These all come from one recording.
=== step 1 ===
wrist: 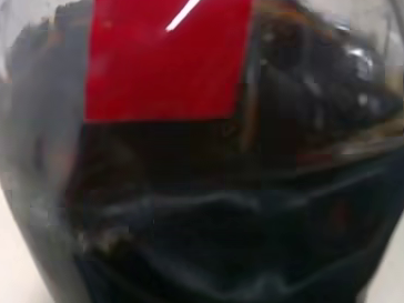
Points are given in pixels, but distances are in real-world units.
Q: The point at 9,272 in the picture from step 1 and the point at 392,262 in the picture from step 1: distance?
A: 137 millimeters.
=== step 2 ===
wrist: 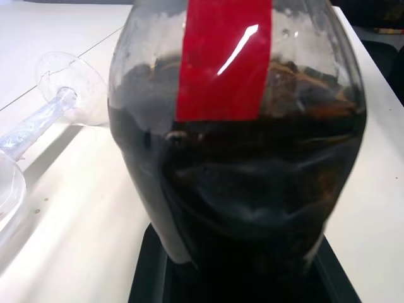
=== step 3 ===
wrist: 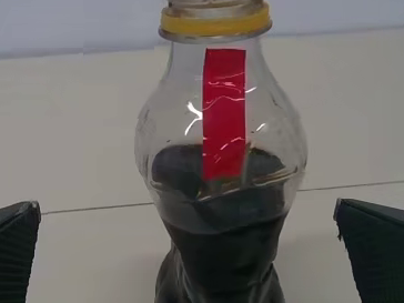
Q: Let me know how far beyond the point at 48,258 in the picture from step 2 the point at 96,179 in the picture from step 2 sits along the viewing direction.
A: 43 millimeters.
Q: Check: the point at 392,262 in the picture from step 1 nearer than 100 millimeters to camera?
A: No.
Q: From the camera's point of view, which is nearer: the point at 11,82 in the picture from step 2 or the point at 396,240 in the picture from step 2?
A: The point at 396,240 in the picture from step 2.
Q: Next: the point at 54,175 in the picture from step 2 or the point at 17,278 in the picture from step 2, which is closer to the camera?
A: The point at 17,278 in the picture from step 2.
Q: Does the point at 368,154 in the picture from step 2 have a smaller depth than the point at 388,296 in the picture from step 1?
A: No.
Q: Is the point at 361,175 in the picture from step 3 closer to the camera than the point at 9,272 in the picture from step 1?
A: No.
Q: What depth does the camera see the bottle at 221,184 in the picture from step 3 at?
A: 131 millimeters.
